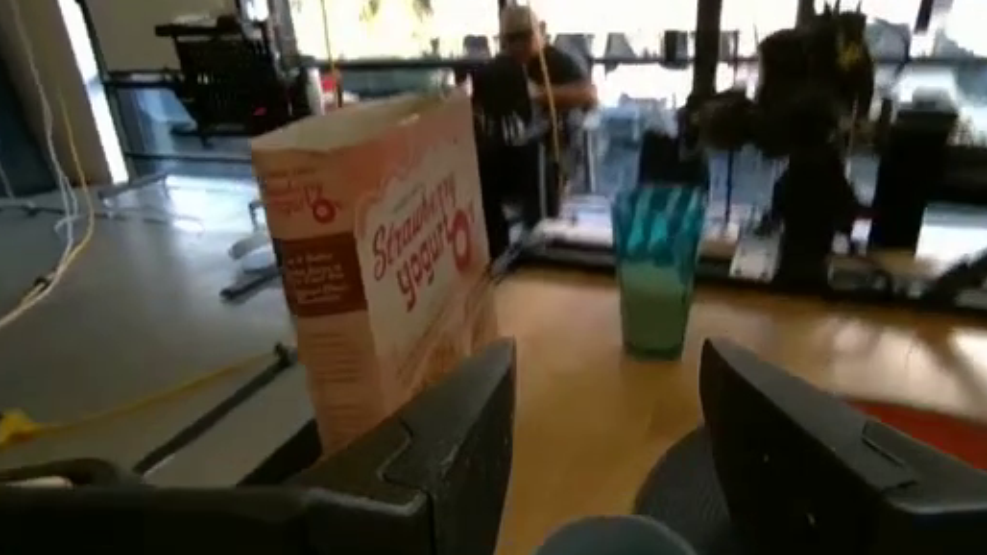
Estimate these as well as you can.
Give me the depth of the bag at (365, 169).
1: 29.3 centimetres
2: 20.7 centimetres
1
Horizontal alignment with the bag at (365, 169) requires moving which way, left or right?
1: left
2: right
1
